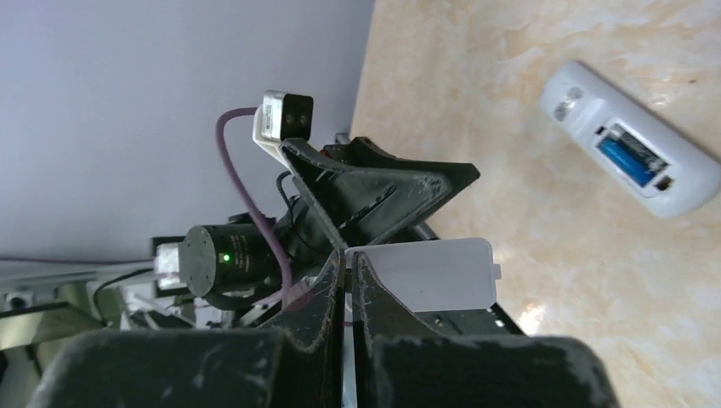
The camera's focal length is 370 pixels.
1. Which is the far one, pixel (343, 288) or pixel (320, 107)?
Pixel (320, 107).
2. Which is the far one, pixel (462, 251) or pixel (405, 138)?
Pixel (405, 138).
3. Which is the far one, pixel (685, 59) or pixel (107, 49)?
Pixel (107, 49).
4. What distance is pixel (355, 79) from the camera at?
711mm.
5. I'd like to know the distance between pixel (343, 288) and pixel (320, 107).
651mm.
